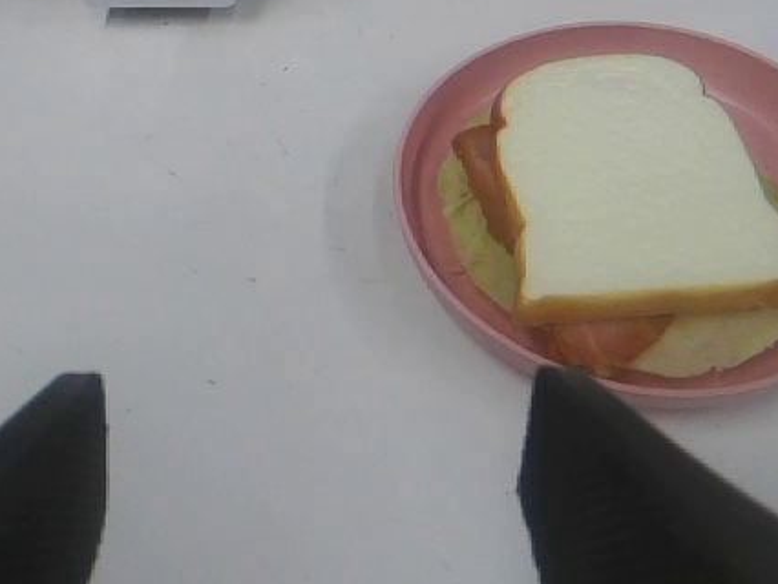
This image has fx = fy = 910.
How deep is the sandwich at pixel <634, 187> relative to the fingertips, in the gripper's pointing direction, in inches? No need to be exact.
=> 10
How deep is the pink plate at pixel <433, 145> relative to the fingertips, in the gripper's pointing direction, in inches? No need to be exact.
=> 13
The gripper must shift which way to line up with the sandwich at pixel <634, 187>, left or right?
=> right
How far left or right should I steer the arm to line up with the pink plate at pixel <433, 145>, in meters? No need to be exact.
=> 0.06 right
